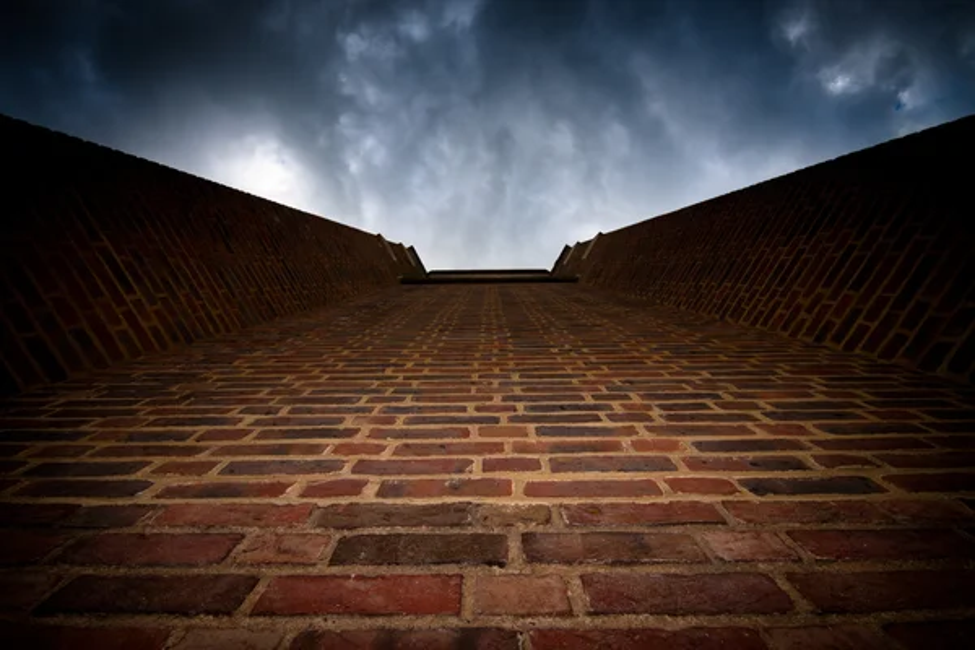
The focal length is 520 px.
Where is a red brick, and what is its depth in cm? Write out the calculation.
Pixel: (150, 595)
Endpoints: (41, 603), (252, 589)
Span in the image = √((252 - 41)² + (603 - 589)²) = 211 px
Real span ≈ 21.3 cm
Depth = focal length · real span / span in the image = 520 · 21.3 / 211 = 52.5 cm
